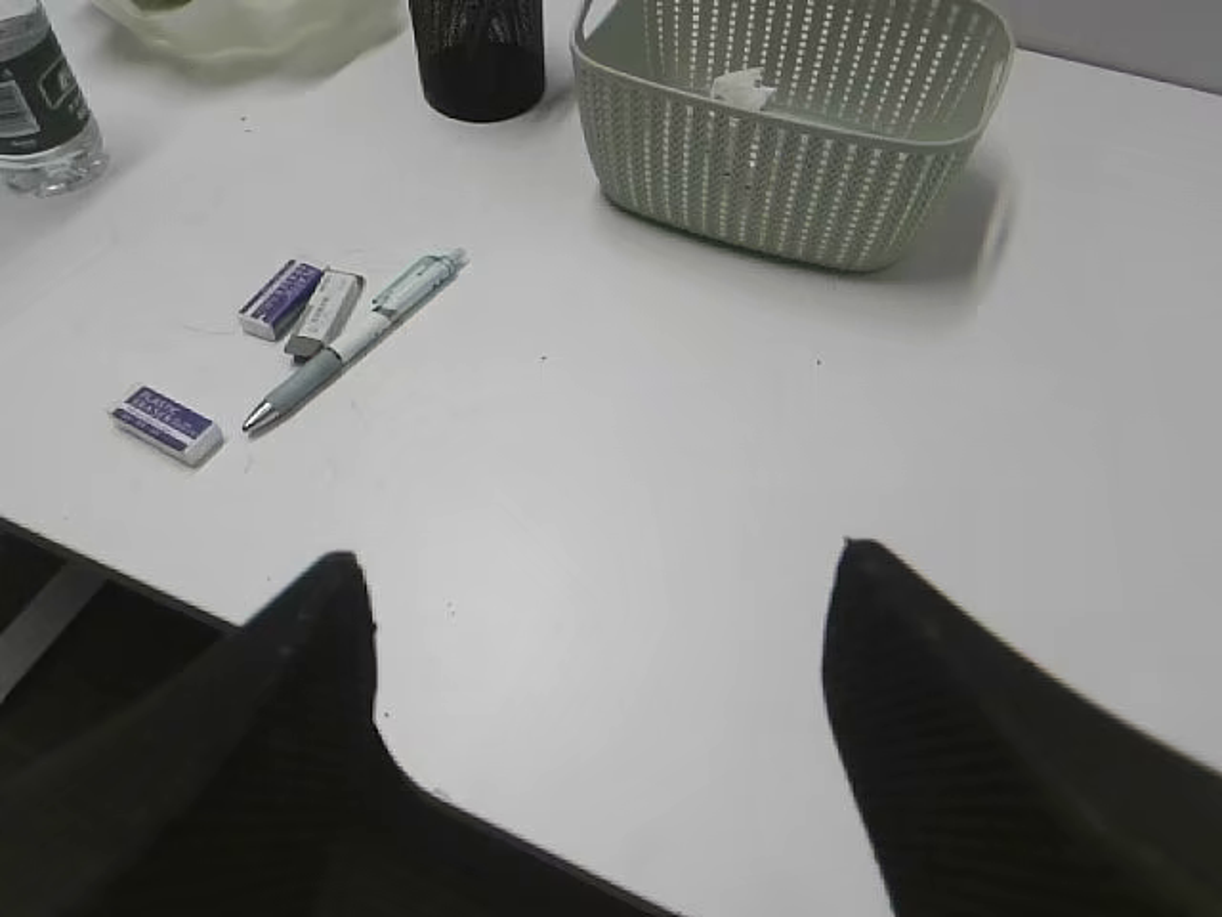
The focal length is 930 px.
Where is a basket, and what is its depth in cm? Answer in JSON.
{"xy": [829, 176], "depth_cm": 43.2}
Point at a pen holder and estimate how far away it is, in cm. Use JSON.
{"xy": [478, 46], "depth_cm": 53.4}
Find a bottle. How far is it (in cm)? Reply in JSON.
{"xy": [52, 153], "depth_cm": 49.7}
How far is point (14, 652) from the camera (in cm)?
110.6
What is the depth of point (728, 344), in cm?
45.4
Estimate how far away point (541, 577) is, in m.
0.37
